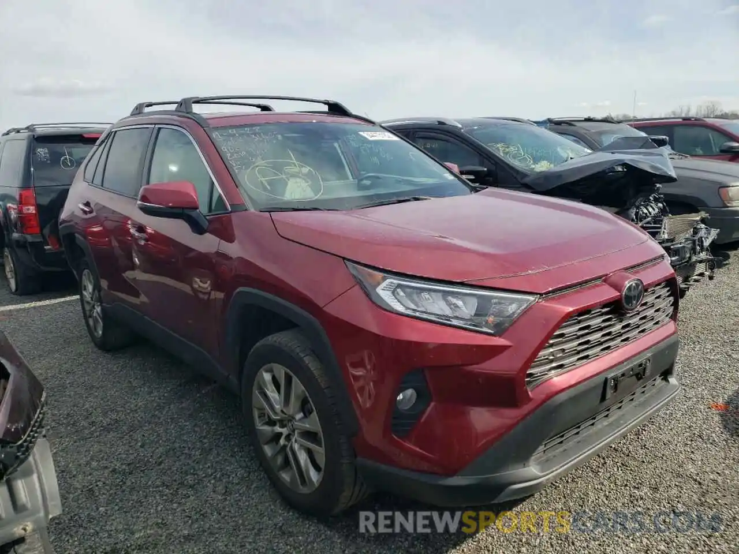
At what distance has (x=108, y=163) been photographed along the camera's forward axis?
14.2 feet

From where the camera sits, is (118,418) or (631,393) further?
(118,418)

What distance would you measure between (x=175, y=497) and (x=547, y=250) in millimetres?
2011

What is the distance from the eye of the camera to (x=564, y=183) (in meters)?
4.63

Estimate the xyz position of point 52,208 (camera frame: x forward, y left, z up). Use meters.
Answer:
(6.19, 3.37, 0.73)

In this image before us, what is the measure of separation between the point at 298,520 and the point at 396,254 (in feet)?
4.15

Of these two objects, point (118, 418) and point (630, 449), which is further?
point (118, 418)

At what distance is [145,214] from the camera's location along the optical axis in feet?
10.9

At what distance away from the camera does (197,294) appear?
300cm

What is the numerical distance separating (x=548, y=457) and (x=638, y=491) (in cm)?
84

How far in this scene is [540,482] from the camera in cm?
203

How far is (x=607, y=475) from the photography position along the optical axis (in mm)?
2768

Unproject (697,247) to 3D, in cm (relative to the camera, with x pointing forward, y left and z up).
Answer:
(453, -255, 23)

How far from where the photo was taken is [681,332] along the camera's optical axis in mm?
4566

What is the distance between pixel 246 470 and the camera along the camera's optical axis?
9.55ft

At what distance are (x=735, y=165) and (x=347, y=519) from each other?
6.33m

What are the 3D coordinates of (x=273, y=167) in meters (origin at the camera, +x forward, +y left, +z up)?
(3.09, 0.51, 0.58)

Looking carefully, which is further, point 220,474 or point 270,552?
point 220,474

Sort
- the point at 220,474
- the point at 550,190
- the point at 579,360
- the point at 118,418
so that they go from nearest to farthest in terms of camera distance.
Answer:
the point at 579,360 < the point at 220,474 < the point at 118,418 < the point at 550,190

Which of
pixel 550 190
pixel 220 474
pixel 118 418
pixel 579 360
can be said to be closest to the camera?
pixel 579 360

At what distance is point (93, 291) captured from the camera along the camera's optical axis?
456cm

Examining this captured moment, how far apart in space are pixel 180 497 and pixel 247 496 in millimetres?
312

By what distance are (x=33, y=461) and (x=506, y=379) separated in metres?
1.47
